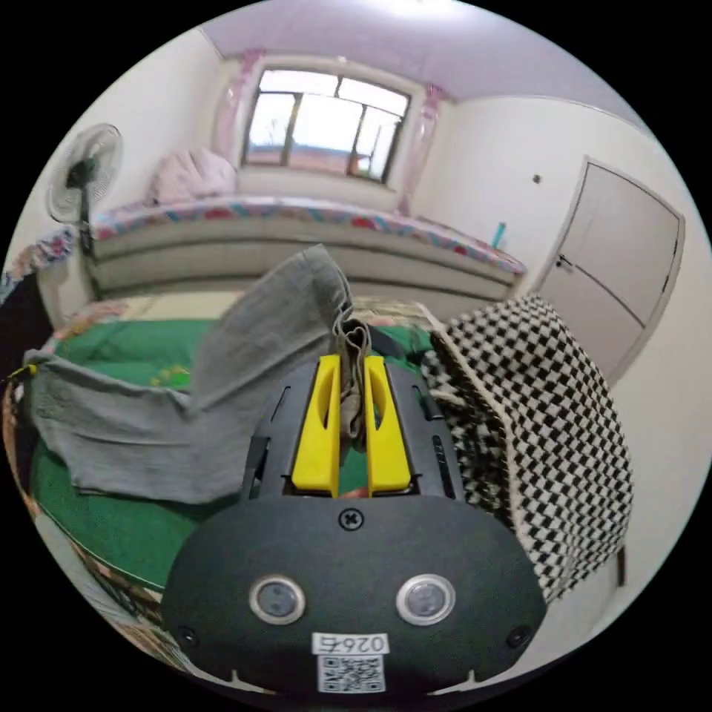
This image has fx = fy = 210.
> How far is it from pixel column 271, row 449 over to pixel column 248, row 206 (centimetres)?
Estimated: 128.8 centimetres.
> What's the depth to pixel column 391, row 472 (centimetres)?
Its depth is about 6.2 centimetres.
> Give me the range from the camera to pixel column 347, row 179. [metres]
Pixel column 347, row 179 sits about 2.308 metres away.
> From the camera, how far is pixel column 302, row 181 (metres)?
Pixel column 302, row 181 sits about 2.164 metres away.
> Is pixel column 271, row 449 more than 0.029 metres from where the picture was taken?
yes
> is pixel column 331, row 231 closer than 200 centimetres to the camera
yes
